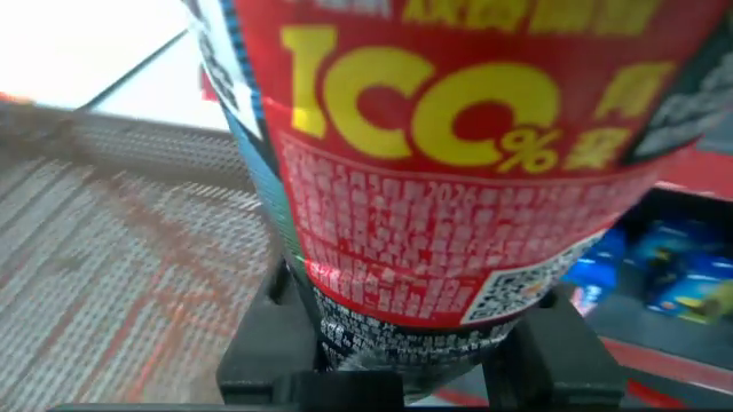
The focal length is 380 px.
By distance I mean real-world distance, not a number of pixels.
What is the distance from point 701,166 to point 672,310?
1.325ft

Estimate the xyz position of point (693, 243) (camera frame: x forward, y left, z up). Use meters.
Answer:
(0.604, -0.533, -0.052)

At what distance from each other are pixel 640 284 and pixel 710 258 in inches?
4.90

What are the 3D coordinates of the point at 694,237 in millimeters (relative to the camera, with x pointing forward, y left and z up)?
(608, -539, -43)

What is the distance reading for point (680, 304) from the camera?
2.132ft

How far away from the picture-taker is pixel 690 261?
60.2cm

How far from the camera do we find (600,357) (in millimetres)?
73

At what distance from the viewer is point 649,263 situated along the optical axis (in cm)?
66.9

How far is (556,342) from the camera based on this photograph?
75mm

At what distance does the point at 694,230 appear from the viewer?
61.1 centimetres

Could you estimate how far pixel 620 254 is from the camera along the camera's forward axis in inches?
25.05

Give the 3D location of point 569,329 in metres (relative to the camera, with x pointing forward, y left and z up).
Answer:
(0.079, -0.043, -0.025)

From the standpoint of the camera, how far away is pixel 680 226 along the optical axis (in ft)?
2.023

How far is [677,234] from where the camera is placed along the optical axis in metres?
0.615
